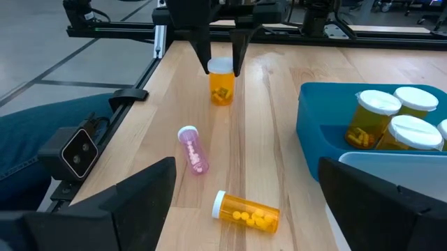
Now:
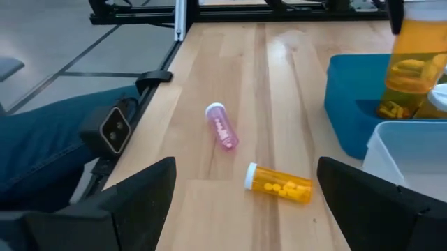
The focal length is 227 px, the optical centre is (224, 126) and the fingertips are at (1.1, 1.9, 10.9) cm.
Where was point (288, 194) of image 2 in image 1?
[256, 223]
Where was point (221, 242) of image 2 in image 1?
out of view
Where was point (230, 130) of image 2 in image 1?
[201, 154]
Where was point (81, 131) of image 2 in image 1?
[40, 154]
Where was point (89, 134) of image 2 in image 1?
[49, 158]
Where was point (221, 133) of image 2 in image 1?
[192, 157]
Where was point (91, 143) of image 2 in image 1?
[50, 168]
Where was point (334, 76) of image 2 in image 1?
[304, 103]
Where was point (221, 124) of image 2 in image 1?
[193, 148]
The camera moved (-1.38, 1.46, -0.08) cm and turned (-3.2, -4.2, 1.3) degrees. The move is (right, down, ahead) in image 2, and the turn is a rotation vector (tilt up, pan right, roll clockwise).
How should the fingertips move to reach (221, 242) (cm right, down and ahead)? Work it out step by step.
Same point in image 1: out of view, so can't triangulate
Depth ≈ 19.8 cm
Right of the camera = (x − centre x) × depth ÷ focal length = (221 − 224) × 19.8 ÷ 227 = -0.3 cm
Down from the camera = (y − centre y) × depth ÷ focal length = (242 − 126) × 19.8 ÷ 227 = 10.1 cm
From the fingertips = (right, down, depth) − fingertips = (-0.3, 10.1, 19.8) − (1.1, 1.9, 10.9) = (-1.4, 8.2, 8.9) cm
Would closing now pinch that exact spot? no
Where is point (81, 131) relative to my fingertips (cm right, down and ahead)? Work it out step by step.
Same point in image 1: (40, 154)
Lens distortion: small
Corrected for the turn = (40, 154) rotated by (3.2, 4.2, -1.3) degrees = (67, 144)
Shift in x = 67 − 81 = -14 px
Pixels from centre = 67 − 224 = -157 px
Depth = (focal length × move right − pixels from centre × move ahead) ÷ shift = (227 × (-1.38) − (-157) × (-0.08)) ÷ (-14) = (-313.26 − 12.56) ÷ (-14) = -325.82 ÷ (-14) = 23.3 cm
Right of the camera ≈ -14.9 cm
Down from the camera ≈ 0.5 cm
From the fingertips = (right, down, depth) − fingertips = (-14.9, 0.5, 23.3) − (1.1, 1.9, 10.9) = (-16.0, -1.4, 12.4) cm
Would closing now pinch that exact spot? no
